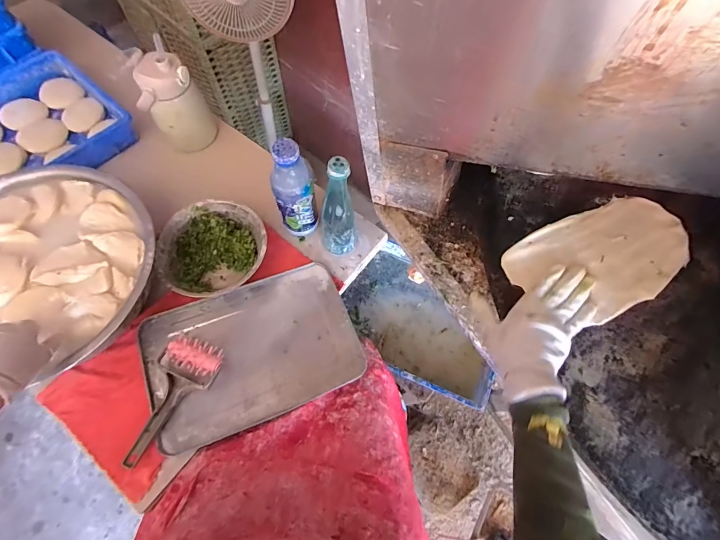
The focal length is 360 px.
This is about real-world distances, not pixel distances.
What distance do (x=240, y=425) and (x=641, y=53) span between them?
648 millimetres

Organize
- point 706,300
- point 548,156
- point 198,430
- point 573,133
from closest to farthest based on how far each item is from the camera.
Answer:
point 573,133 < point 548,156 < point 706,300 < point 198,430

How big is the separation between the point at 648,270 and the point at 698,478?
9.85 inches

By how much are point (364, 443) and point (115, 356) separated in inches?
17.69

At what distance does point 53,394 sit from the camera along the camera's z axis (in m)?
0.575

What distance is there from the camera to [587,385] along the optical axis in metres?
0.454

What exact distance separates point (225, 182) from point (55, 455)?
3.844 feet

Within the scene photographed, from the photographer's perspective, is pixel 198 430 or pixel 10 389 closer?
pixel 10 389

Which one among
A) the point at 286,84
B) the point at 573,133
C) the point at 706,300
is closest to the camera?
the point at 573,133

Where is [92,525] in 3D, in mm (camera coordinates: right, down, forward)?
(-843, 806, 1125)

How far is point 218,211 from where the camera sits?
67.9cm

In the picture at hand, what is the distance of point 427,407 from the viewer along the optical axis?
1.312 metres

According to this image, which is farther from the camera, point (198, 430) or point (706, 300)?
point (198, 430)

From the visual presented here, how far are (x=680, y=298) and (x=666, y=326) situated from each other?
0.044 m

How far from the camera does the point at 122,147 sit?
2.566ft

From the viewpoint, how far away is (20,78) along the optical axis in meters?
0.804

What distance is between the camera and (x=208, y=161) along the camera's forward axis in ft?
2.800

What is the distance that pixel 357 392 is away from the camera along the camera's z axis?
2.004ft

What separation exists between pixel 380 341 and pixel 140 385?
52.4 centimetres

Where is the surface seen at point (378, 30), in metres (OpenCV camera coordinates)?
(0.016, -0.215, 0.320)

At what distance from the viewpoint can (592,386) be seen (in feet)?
1.483

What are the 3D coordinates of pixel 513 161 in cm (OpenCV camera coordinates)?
(18.8, -13.4, 43.9)

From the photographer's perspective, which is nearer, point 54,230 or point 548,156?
point 548,156
